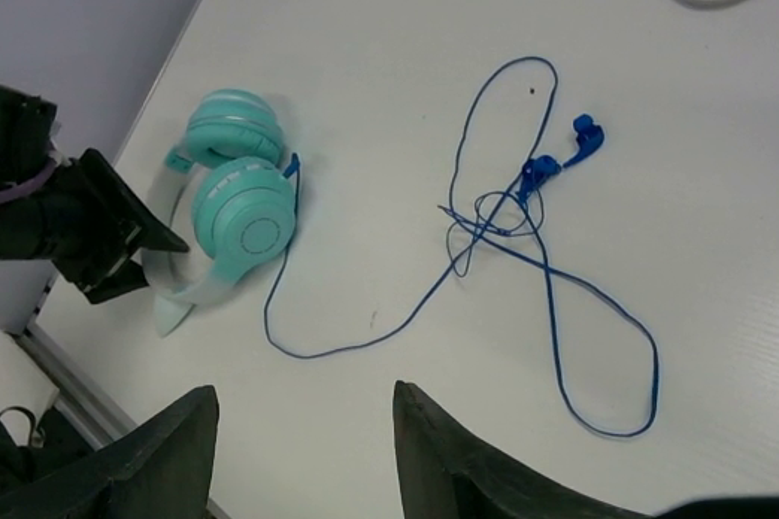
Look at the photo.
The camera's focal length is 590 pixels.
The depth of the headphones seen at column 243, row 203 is eighteen inches.
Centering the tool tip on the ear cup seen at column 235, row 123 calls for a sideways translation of three inches left.
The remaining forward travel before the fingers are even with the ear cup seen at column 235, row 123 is fourteen inches.
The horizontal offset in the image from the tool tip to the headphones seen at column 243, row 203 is two inches left.
